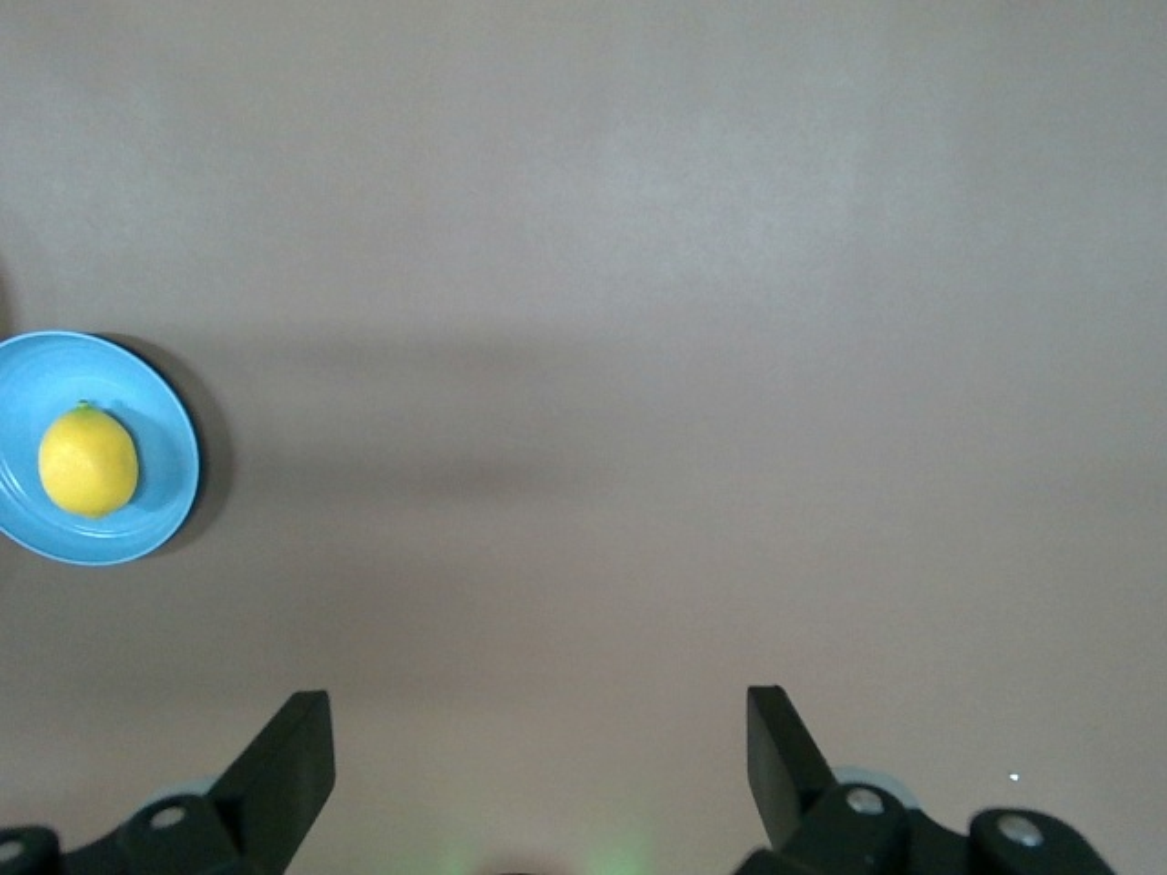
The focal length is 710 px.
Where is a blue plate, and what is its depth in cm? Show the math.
Location: (166, 454)
Edges: (99, 338), (99, 564)
Span in the image = 564 - 338 = 226 px
Physical span: about 19.7 cm
Distance = focal length * physical span / span in the image = 710 * 19.7 / 226 = 61.9 cm
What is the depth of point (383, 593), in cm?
63.5
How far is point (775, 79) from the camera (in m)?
0.530
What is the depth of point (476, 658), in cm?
65.1
